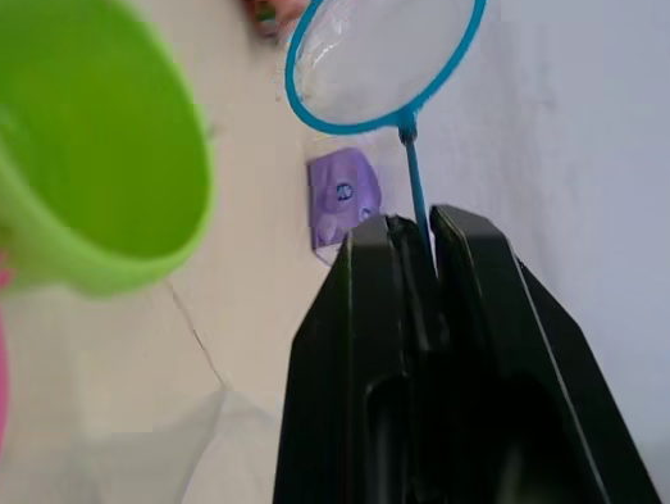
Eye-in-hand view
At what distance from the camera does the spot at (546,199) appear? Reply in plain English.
Looking through the camera, the spot at (546,199) is about 652 millimetres away.

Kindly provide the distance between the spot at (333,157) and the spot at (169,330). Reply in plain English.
From the spot at (333,157) to the spot at (169,330) it is 345 millimetres.

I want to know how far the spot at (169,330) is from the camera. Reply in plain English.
Relative to the camera, the spot at (169,330) sits at a depth of 318 millimetres.

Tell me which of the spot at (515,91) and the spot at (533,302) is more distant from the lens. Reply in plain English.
Of the spot at (515,91) and the spot at (533,302), the more remote from the camera is the spot at (515,91).

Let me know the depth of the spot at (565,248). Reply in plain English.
Seen from the camera, the spot at (565,248) lies at a depth of 668 millimetres.

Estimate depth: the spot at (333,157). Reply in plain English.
From the lens, the spot at (333,157) is about 605 millimetres away.

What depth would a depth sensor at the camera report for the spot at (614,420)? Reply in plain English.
The estimated depth of the spot at (614,420) from the camera is 60 millimetres.

